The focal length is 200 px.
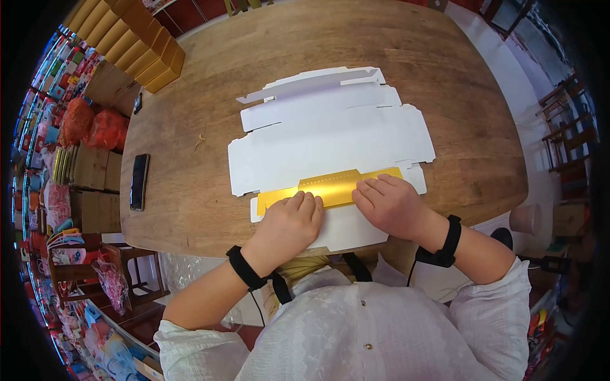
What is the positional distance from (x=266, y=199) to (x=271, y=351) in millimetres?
240

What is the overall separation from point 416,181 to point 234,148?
353 mm

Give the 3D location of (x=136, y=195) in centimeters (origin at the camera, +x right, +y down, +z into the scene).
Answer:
(-48.0, 0.7, 39.2)

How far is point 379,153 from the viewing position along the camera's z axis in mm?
330

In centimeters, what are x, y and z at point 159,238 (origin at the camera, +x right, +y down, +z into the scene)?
(-36.9, 11.3, 37.6)

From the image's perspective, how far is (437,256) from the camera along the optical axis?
0.232 m

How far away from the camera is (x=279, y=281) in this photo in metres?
0.425

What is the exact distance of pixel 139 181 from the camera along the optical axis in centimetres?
39.4

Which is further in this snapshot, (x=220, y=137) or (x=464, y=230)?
(x=220, y=137)

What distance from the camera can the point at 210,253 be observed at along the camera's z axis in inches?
14.00

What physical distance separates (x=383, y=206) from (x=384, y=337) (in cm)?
17.5

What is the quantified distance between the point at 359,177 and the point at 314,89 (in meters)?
0.191

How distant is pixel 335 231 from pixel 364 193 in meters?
0.085

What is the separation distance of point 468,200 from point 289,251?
0.375 meters

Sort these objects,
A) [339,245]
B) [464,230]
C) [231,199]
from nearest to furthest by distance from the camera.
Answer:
[464,230] < [339,245] < [231,199]

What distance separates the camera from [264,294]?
0.502 meters

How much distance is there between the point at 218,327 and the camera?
0.911 metres

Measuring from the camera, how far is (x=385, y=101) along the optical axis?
13.38 inches

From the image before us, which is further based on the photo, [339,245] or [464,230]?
[339,245]

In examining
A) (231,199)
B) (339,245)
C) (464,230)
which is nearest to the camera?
(464,230)

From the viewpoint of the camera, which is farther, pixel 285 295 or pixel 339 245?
pixel 285 295

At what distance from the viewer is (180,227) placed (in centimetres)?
37.2

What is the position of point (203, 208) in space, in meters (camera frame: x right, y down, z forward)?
(-0.219, 0.032, 0.369)
